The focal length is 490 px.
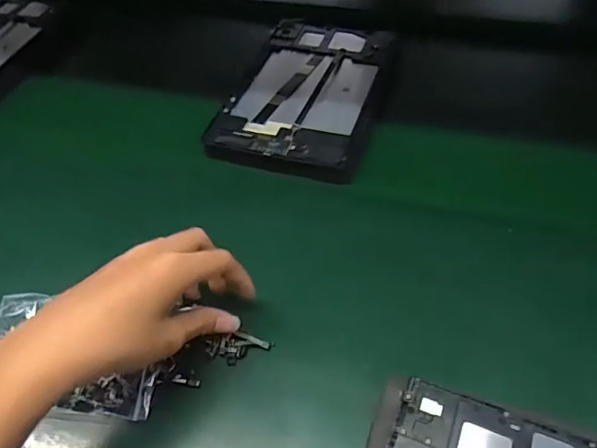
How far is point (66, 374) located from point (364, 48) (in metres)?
0.479

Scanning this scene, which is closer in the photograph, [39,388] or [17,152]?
[39,388]

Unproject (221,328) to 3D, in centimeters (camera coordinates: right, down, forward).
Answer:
(-5.4, 7.4, 35.0)

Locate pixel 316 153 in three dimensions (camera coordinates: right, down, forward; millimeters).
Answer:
(17, -66, 465)

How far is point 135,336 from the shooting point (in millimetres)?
279

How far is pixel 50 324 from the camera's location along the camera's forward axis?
0.257 m

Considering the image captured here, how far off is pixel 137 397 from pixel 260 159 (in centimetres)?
24.0

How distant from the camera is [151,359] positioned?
0.953ft

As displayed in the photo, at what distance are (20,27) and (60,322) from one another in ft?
1.961

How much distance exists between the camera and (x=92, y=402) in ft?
1.085

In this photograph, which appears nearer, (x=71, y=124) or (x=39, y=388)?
(x=39, y=388)

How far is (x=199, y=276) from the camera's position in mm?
314

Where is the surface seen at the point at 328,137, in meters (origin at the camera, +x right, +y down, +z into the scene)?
(0.029, -0.085, 0.481)

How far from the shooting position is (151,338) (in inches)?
11.31

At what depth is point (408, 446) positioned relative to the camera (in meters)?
0.283

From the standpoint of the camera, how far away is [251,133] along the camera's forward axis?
49.2cm

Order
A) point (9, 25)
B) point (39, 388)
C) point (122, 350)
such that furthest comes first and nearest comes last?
point (9, 25) → point (122, 350) → point (39, 388)

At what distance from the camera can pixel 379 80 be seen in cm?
54.1

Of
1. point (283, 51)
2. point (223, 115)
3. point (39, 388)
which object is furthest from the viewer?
point (283, 51)

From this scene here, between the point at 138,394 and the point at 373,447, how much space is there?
0.155 metres

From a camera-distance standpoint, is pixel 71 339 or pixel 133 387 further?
pixel 133 387

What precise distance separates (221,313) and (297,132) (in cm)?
21.5

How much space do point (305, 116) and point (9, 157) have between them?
1.035 feet
